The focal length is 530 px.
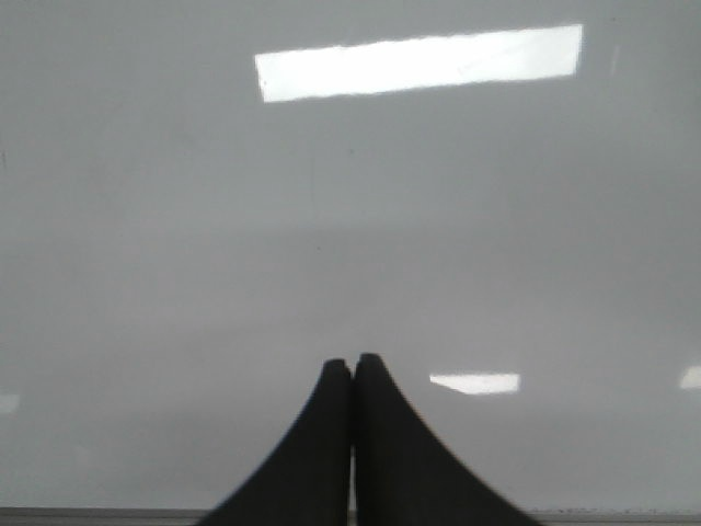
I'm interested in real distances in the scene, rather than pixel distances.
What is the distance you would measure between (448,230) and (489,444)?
0.260 ft

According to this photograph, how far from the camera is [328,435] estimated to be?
3.23 inches

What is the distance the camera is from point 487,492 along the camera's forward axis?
0.223 ft

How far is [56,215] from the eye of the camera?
0.210 meters

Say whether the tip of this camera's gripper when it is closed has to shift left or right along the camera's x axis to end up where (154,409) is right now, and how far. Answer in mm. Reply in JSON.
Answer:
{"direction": "left", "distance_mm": 75}

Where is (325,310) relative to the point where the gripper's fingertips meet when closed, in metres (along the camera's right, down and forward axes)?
(-0.012, -0.009, 0.087)

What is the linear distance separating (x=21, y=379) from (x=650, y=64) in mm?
268

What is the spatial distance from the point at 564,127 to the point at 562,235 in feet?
0.136

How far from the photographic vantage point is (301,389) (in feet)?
0.659

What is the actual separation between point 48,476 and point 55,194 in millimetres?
106

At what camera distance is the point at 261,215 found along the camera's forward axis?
20.9cm

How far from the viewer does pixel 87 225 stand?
20.9cm

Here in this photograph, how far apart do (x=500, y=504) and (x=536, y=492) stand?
146 millimetres

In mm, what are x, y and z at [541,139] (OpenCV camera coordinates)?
(72, -43, 207)

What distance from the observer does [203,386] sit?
20.2 cm

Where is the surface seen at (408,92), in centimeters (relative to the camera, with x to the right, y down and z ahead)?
(2.1, -6.2, 21.0)

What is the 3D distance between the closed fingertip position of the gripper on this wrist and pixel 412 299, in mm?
90

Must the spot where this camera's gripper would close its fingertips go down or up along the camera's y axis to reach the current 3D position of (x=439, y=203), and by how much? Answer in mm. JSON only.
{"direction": "up", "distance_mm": 50}

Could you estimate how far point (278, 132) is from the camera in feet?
0.692

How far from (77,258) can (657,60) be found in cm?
23.6

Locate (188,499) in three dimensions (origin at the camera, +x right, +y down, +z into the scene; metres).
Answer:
(-0.060, 0.089, 0.195)

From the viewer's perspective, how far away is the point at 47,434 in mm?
202
